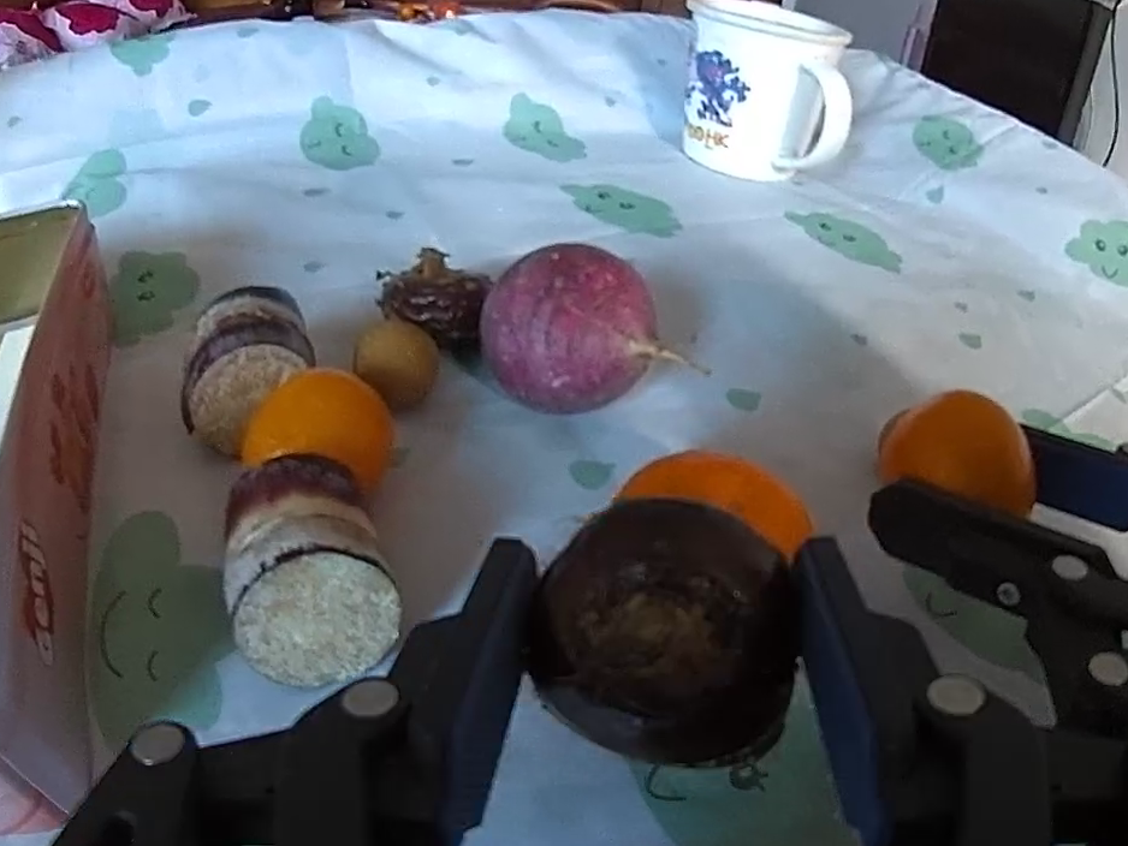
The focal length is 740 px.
If a robot that mixes up left and right were told to grab the one on the right in this view, which of the purple round radish seen at column 567, row 328 or the white mug seen at column 760, row 90 would it grab?
=> the purple round radish
If I put my fingers on the right side of the white mug seen at column 760, row 90, from the camera's view, are they between the white mug seen at column 760, row 90 and the round roll-like snack seen at column 313, row 600?
=> no
If an editor dragged the two together until they overlapped, respecting occlusion by depth, which of the round roll-like snack seen at column 313, row 600 or the white mug seen at column 760, row 90 would stay fully visible?
=> the round roll-like snack
If a waterline drawn on the image rose steadily from its bottom edge, which of the round roll-like snack seen at column 313, row 600 or the purple round radish seen at column 567, row 328 would it reach first?
=> the round roll-like snack
Would pushing the round roll-like snack seen at column 313, row 600 to the left, as seen from the camera, move it toward the purple round radish seen at column 567, row 328?
=> no
If a lamp at the camera lit two equally pale objects, which would get more light, the white mug seen at column 760, row 90 or the round roll-like snack seen at column 313, row 600?
=> the round roll-like snack
